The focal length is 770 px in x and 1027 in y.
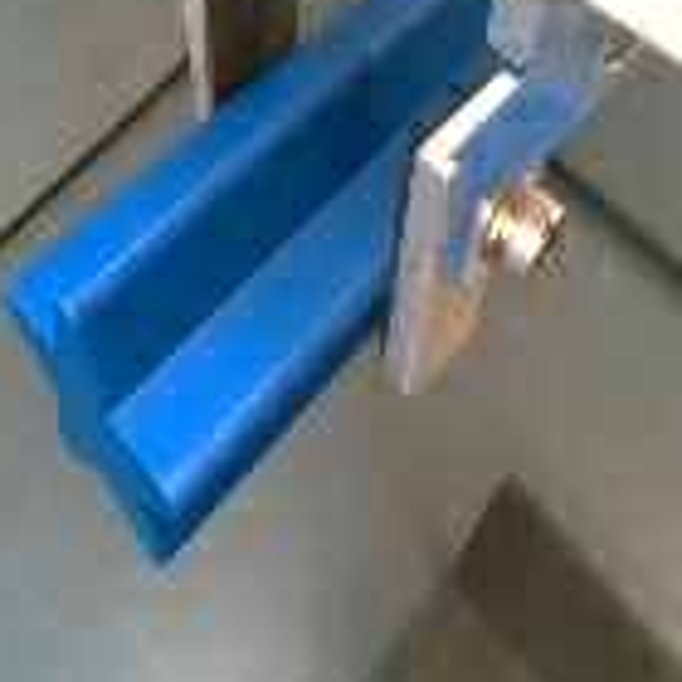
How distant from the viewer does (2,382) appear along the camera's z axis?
0.352 m

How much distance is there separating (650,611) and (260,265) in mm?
226

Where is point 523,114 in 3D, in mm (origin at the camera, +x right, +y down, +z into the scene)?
(27, -25, 116)

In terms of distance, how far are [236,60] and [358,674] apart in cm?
20.1

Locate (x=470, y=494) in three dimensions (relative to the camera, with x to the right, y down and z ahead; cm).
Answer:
(5.3, 4.8, 31.8)

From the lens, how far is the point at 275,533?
1.036ft

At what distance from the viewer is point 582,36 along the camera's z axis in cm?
10.3

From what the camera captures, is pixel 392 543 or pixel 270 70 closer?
pixel 270 70

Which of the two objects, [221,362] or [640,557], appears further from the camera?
[640,557]

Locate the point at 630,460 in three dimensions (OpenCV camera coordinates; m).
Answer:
(0.118, 0.037, 0.320)

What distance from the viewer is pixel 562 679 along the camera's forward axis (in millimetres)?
273

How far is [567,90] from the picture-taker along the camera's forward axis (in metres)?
0.110

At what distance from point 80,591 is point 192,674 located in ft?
0.187

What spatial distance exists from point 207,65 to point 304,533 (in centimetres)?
19.8

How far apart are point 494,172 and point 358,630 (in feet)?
0.690

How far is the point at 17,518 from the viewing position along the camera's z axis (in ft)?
1.066

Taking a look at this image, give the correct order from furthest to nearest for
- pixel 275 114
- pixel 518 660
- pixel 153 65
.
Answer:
pixel 153 65 → pixel 518 660 → pixel 275 114

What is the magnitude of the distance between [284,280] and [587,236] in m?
0.263

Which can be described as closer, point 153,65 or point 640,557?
point 640,557

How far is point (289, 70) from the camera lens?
0.142 metres

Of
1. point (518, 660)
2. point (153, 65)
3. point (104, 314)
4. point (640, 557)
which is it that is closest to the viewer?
point (104, 314)

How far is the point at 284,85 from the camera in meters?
0.139

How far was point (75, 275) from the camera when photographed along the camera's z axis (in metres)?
0.113
